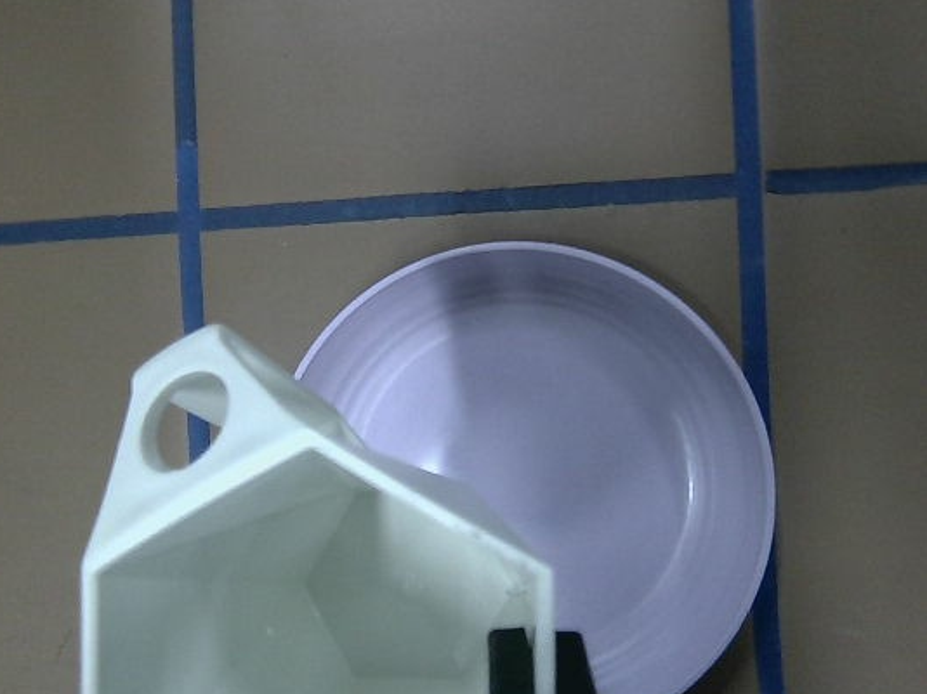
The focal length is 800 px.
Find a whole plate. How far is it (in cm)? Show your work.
Pixel: (532, 372)
Edges: (420, 262), (746, 614)
Apparent size = sqrt((746 - 420)^2 + (614 - 262)^2) = 480 px
Real size ≈ 18.2 cm
Distance = focal length * real size / apparent size = 800 * 18.2 / 480 = 30.3 cm
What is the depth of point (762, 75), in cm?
32.2
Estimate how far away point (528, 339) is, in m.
0.33
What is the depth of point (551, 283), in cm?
31.8
